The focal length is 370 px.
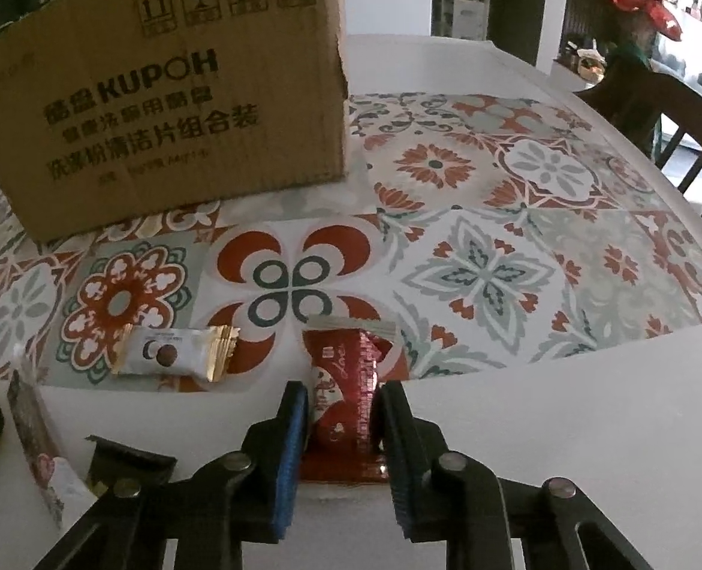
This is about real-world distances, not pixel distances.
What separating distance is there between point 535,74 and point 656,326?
39.9cm

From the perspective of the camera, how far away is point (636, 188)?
0.224 metres

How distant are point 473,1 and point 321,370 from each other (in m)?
3.612

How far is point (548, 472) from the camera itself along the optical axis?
0.351 ft

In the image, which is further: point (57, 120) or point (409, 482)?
point (57, 120)

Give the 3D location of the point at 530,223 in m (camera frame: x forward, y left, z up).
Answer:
(0.193, -0.103, 0.035)

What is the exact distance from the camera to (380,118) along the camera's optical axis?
28.1 cm

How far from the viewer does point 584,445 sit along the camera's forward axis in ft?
0.366

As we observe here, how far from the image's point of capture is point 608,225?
0.193 m

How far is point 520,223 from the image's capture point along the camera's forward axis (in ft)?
0.631

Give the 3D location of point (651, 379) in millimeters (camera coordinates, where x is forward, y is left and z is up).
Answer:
(125, -140, -43)

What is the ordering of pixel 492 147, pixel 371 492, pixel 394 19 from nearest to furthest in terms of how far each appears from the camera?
pixel 371 492 → pixel 492 147 → pixel 394 19

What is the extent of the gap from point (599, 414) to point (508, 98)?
12.75 inches

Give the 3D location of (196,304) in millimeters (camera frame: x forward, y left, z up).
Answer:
(161, 71, -9)

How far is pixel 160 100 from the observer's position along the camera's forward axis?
151 millimetres

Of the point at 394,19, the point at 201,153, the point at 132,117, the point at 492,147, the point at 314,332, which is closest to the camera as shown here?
the point at 314,332

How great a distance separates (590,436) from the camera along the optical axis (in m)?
0.114

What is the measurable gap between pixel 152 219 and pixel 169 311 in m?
0.081

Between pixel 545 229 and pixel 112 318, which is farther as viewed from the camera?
pixel 545 229

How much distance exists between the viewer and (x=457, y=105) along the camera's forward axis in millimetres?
301

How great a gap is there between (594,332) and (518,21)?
3119 millimetres

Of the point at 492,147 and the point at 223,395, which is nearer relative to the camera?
the point at 223,395

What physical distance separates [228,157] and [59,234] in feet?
0.451
